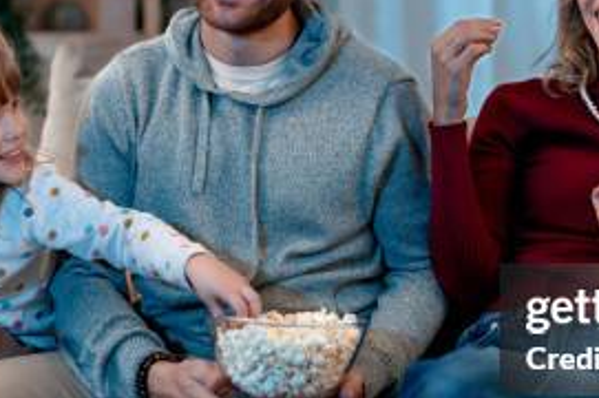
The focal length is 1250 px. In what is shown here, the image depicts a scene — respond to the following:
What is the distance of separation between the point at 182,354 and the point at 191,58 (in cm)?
39

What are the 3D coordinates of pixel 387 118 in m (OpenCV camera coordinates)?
(0.12, -0.11, 1.63)

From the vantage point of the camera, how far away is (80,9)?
386 cm

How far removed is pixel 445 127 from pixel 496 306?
24 cm

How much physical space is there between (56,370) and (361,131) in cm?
49

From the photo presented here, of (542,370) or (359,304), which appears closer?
(542,370)

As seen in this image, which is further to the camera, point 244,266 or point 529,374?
point 244,266

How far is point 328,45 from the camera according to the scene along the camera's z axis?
1.66 metres

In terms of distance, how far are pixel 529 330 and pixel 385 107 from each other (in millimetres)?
364

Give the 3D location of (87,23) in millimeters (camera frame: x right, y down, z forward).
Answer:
(-651, -541, 3890)

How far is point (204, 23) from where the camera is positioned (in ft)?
5.55

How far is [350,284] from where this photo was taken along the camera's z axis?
1.62 meters

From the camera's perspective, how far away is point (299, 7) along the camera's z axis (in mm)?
1725

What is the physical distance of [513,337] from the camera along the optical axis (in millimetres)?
1449

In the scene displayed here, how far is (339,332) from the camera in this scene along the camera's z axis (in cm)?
134

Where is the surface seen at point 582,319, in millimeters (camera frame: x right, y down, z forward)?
(333, 142, 1457)

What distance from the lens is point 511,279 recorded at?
1.57 metres

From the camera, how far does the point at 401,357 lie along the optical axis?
1.52m

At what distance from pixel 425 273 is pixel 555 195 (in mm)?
196

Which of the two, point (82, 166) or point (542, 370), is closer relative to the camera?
point (542, 370)

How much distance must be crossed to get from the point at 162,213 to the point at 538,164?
0.50 metres
